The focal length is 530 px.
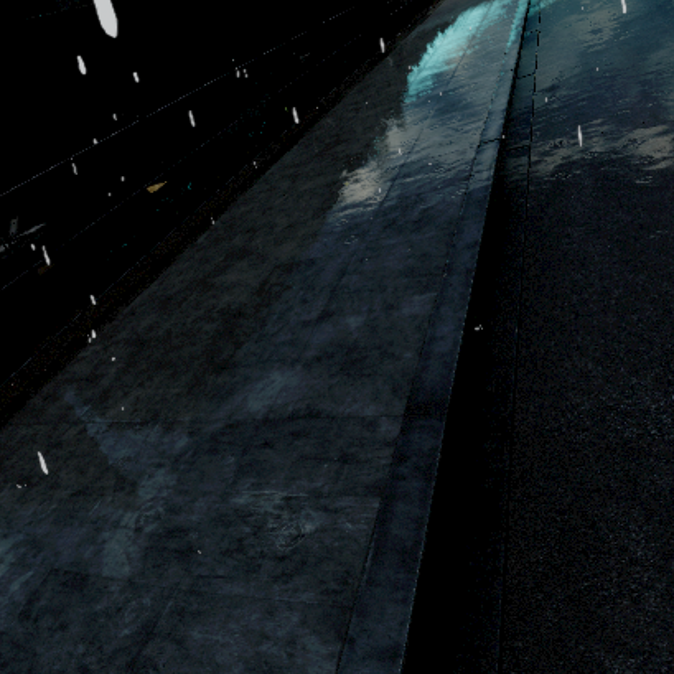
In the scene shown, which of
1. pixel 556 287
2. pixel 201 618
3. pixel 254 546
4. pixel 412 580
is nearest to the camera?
pixel 412 580

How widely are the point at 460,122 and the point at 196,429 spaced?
787cm

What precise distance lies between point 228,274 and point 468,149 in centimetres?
434

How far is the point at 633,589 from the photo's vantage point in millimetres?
2851

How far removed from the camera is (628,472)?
11.1 feet

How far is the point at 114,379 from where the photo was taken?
618cm

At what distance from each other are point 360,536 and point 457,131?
8173 mm

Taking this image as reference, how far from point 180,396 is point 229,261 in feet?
10.7

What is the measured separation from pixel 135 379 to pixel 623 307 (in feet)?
16.5

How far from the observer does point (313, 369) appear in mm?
4942

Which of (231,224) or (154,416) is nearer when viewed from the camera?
(154,416)

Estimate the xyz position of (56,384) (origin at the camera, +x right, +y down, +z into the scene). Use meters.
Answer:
(-3.61, 0.60, 6.62)

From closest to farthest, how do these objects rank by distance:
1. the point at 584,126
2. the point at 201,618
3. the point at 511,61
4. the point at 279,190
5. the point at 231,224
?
1. the point at 201,618
2. the point at 584,126
3. the point at 231,224
4. the point at 279,190
5. the point at 511,61

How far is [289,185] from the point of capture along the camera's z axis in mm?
10481

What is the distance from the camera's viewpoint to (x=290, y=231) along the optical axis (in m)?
8.24

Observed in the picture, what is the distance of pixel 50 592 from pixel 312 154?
1029 centimetres

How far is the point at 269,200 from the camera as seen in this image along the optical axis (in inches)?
398

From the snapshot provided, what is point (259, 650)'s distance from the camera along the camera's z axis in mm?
2946

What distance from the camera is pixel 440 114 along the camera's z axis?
10.8m

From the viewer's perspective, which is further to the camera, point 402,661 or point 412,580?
point 412,580

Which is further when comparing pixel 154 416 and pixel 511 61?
pixel 511 61

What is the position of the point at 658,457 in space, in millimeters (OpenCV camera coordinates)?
(1980, 737, 3399)

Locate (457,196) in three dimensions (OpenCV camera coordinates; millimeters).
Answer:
(1587, -1890, 7082)
